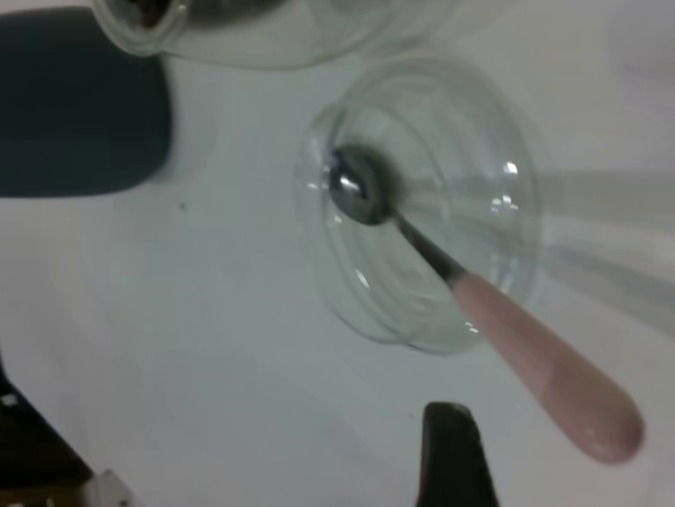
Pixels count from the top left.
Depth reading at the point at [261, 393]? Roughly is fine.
14 inches
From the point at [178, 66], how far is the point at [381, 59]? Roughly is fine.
6 inches
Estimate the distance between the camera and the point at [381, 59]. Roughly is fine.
9 inches
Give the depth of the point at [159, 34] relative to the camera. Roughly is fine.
7 inches
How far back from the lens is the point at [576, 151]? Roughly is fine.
7 inches
